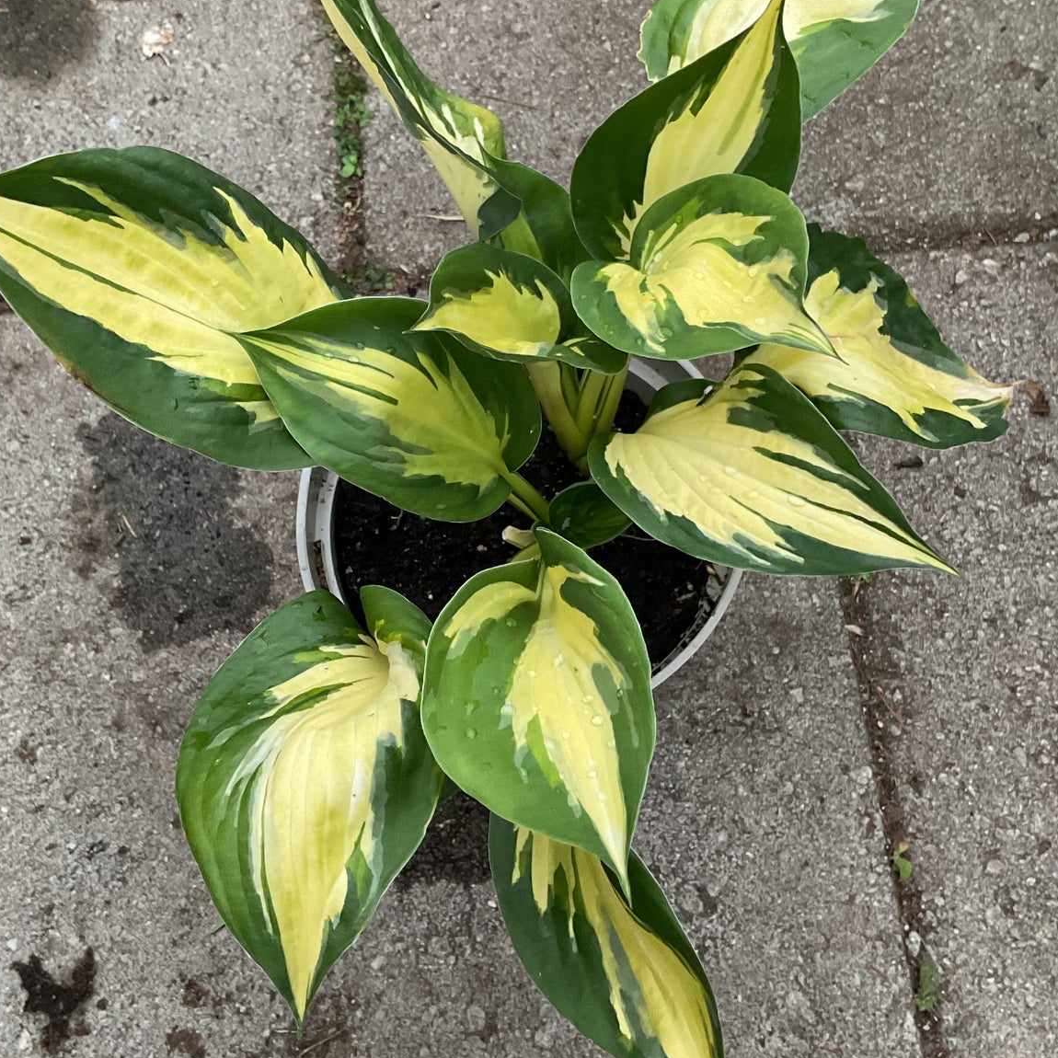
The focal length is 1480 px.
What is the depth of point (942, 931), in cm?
64.5
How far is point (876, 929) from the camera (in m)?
0.642
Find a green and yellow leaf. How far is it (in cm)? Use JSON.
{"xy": [147, 285], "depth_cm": 45.1}
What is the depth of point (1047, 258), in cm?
71.4
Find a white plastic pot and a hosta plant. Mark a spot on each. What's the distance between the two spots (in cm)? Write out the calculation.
White plastic pot: pixel (325, 534), depth ≈ 56.7 cm
Hosta plant: pixel (468, 442), depth ≈ 47.0 cm
Gap across the image ≈ 6.5 cm
Depth gap = 56.7 − 47.0 = 9.7 cm
Distance = √(gap across the image² + depth gap²) = √(6.5² + 9.7²) = 11.7 cm
